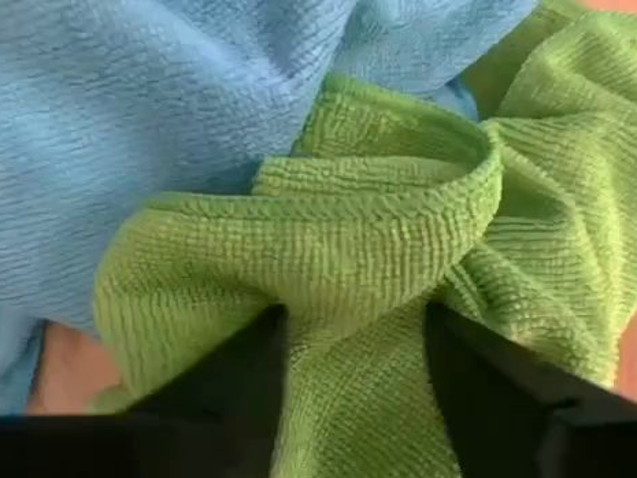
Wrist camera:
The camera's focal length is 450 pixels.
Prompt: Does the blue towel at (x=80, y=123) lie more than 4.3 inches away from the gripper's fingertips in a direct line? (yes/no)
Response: No.

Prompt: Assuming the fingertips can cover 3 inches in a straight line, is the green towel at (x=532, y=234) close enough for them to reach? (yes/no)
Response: Yes.

